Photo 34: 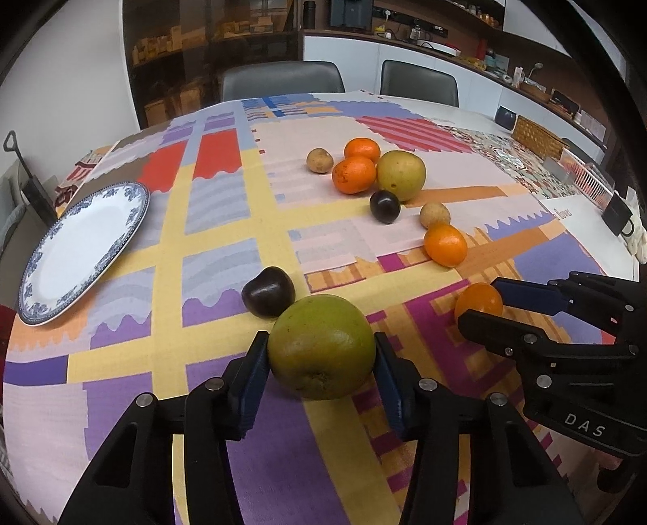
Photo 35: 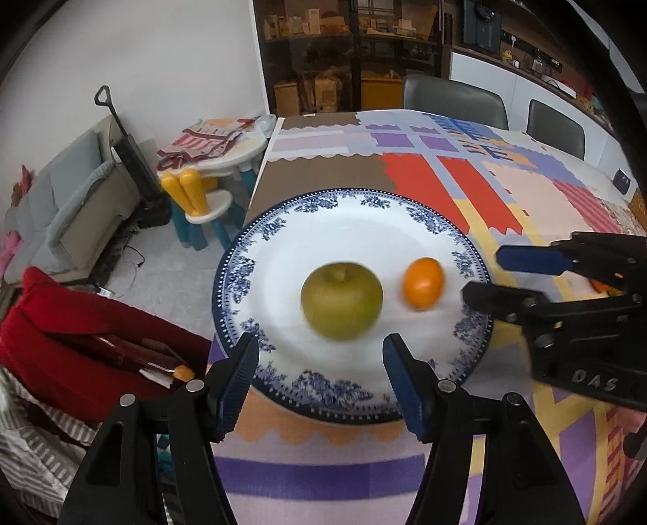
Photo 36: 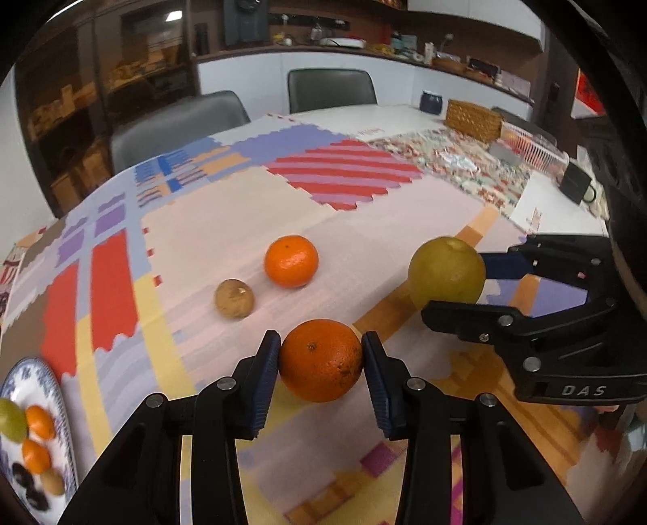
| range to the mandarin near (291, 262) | 6.6 in |
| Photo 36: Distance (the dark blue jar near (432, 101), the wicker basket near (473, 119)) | 9.4 in |
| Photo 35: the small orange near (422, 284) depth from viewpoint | 5.9 in |
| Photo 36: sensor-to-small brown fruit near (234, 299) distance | 6.2 in |
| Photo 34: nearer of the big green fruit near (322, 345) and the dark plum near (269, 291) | the big green fruit |
